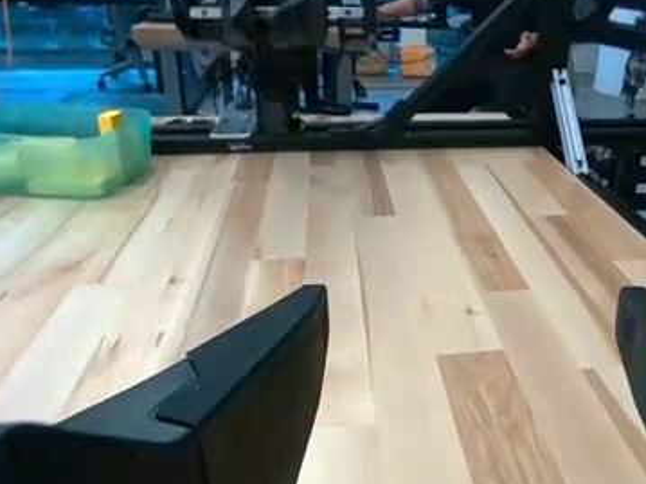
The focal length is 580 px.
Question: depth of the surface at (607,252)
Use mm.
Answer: Around 407 mm.

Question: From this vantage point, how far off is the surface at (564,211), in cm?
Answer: Looks like 47.1 cm.

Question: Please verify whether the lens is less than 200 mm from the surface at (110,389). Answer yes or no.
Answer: no

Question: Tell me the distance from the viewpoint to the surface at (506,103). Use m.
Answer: I'd say 0.760 m.

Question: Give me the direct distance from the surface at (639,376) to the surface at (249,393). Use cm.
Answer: Approximately 6.3 cm.

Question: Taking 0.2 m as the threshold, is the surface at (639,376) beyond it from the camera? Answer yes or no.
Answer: no

